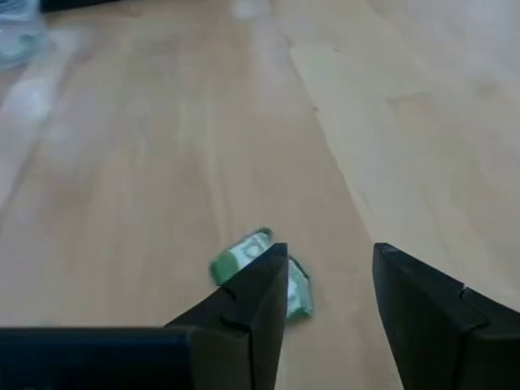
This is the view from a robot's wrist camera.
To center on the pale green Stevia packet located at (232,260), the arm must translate left.
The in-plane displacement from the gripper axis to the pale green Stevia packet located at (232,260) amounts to 3.8 centimeters to the left and 2.4 centimeters down.
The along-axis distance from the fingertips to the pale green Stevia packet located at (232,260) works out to 3.8 centimeters.
